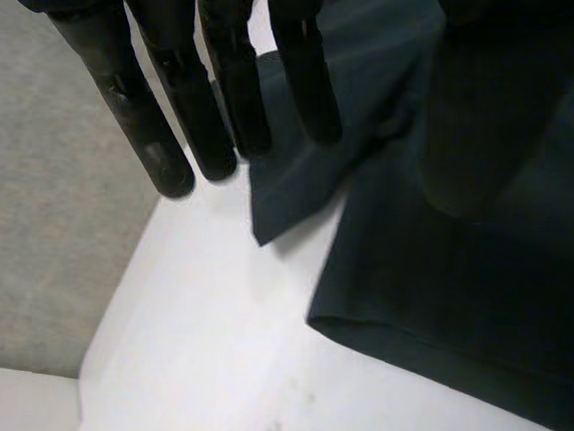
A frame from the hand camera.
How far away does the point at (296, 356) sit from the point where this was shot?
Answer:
29.4 centimeters
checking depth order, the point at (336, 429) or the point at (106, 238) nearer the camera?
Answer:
the point at (336, 429)
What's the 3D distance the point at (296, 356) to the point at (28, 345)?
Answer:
64.5 centimeters
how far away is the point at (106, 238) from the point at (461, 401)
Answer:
70.0 centimeters
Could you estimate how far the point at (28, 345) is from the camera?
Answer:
71.1 centimeters
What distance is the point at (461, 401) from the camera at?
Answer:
19.1 centimeters
